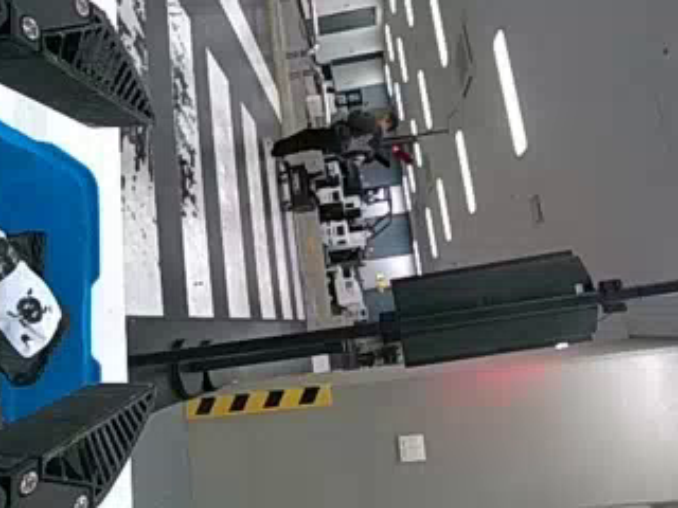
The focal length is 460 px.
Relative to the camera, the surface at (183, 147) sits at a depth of 9.7ft.
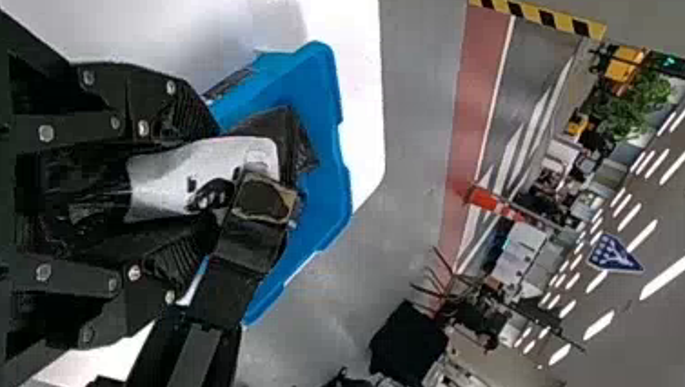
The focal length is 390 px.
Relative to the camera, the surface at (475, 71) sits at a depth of 10.4ft.
